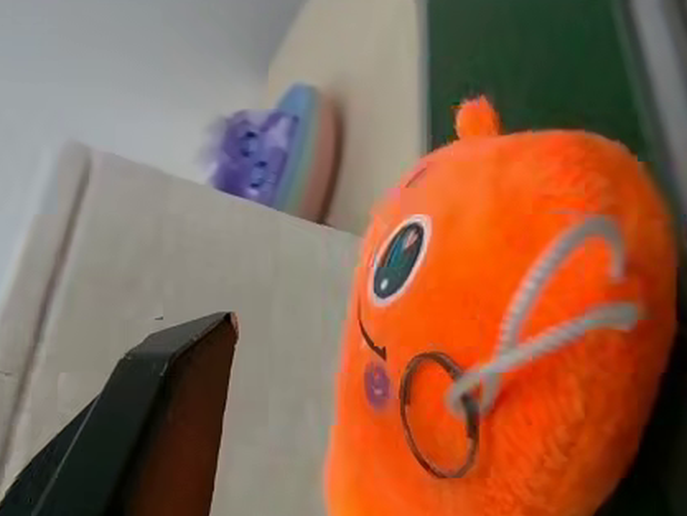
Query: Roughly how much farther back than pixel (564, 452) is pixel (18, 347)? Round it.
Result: 7 inches
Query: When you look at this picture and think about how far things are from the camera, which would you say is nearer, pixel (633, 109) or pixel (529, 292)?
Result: pixel (529, 292)
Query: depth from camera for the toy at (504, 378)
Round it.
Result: 3 inches
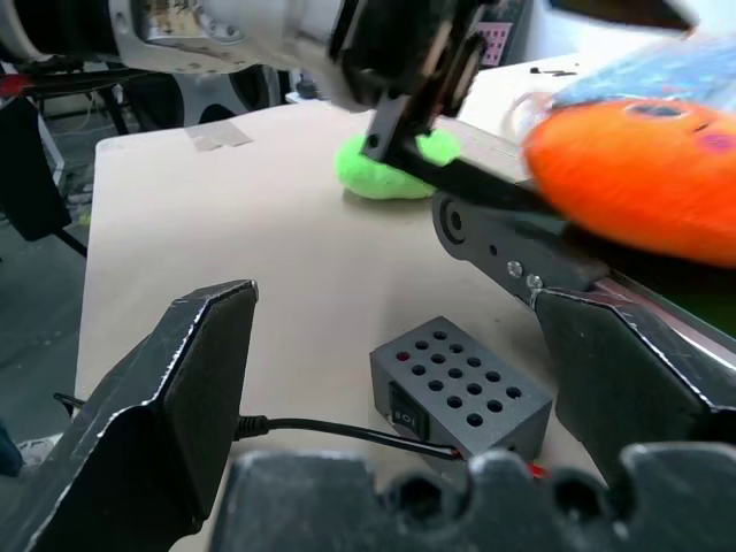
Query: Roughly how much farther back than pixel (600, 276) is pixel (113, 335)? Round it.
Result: 5 inches
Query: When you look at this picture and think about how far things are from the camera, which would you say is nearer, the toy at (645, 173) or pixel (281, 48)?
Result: the toy at (645, 173)
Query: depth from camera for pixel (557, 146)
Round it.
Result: 6 inches
